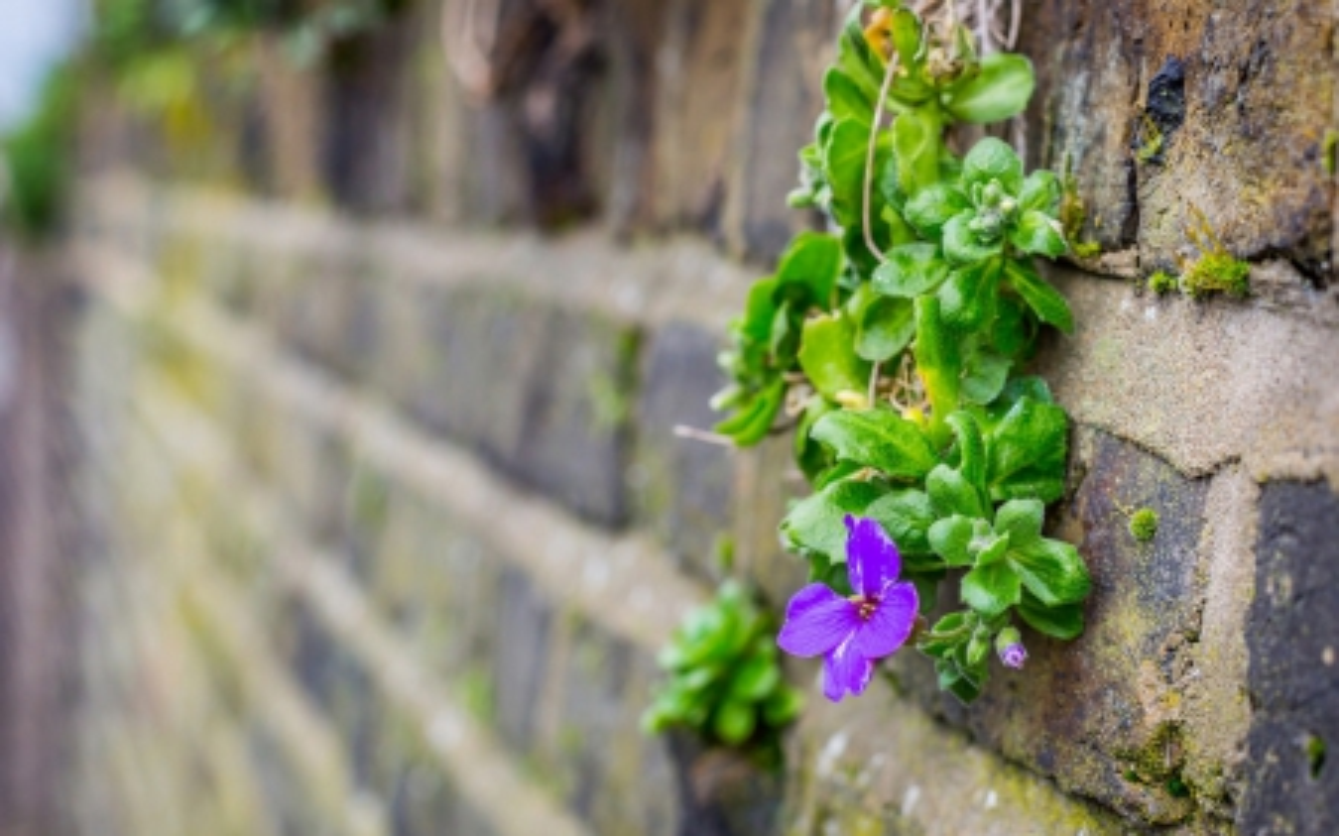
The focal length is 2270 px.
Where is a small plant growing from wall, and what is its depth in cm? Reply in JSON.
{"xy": [724, 676], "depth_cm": 51.8}
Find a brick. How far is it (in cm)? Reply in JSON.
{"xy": [1117, 653], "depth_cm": 38.6}
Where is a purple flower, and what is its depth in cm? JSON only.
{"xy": [852, 614], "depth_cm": 39.3}
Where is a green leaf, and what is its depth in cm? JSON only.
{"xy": [879, 441], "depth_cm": 39.5}
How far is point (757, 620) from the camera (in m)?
0.517
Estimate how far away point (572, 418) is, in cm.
64.6
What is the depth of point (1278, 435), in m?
0.351
